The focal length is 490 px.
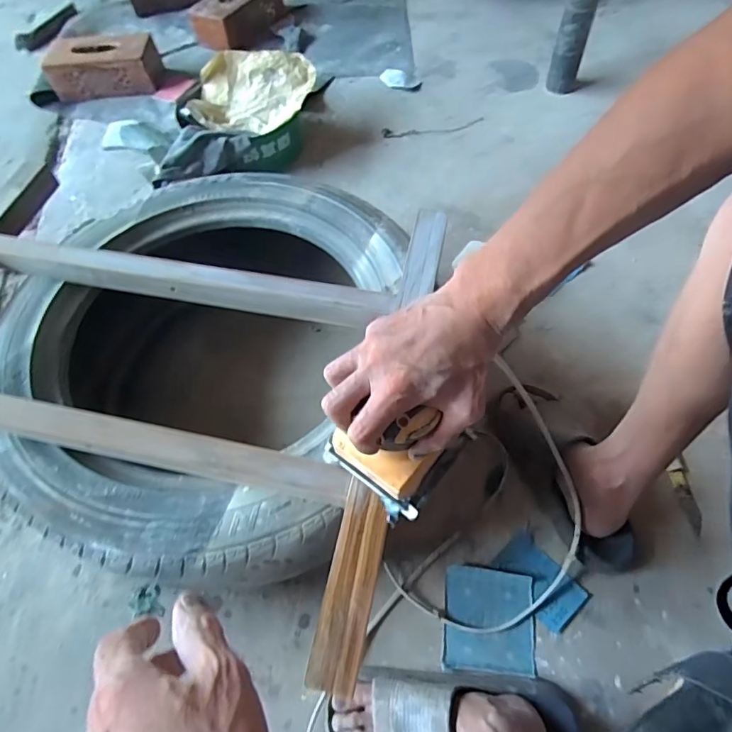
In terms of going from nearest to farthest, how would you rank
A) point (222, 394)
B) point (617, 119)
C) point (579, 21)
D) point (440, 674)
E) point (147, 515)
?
point (617, 119)
point (147, 515)
point (440, 674)
point (222, 394)
point (579, 21)

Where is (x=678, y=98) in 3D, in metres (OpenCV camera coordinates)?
(0.168, -0.144, 0.262)

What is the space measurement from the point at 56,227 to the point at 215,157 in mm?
362

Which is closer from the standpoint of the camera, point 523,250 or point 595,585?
point 523,250

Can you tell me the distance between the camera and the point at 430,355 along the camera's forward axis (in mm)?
344

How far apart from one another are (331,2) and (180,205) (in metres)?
1.11

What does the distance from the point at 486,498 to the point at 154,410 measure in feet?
1.82

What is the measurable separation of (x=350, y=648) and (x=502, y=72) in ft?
4.36

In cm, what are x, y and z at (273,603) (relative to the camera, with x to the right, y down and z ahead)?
(-12.0, 30.8, 63.2)

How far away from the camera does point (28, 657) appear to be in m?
0.61

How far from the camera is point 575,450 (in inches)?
24.87

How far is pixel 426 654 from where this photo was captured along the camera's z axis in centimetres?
60.0

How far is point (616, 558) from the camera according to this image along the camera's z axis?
0.62m

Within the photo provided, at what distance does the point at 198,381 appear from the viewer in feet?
2.75

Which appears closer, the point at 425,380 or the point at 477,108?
the point at 425,380

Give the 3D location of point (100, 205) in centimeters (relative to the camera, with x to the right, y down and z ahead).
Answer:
(-55.9, -33.8, 102.6)

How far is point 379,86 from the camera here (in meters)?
1.22

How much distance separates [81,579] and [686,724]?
689 mm

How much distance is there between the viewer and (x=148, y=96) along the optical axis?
1.23 metres

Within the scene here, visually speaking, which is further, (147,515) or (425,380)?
(147,515)

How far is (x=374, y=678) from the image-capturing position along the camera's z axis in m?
0.56

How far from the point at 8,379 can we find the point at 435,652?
61.2 cm

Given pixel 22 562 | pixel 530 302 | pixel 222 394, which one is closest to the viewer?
pixel 530 302
